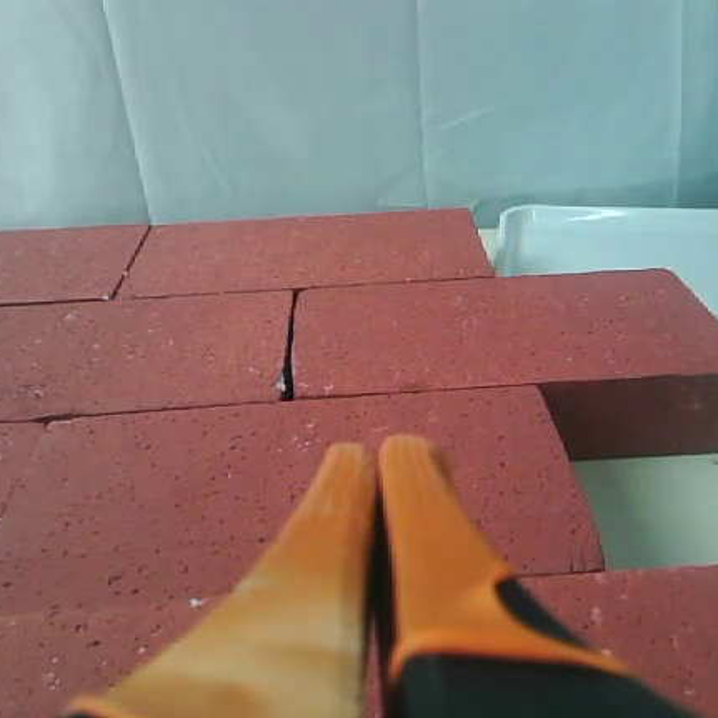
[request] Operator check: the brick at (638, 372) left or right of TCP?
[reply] Right!
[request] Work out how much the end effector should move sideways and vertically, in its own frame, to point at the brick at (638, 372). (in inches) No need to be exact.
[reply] You'd move 5 inches to the right and 5 inches down.
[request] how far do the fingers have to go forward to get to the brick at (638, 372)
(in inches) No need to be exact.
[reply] Something like 11 inches.
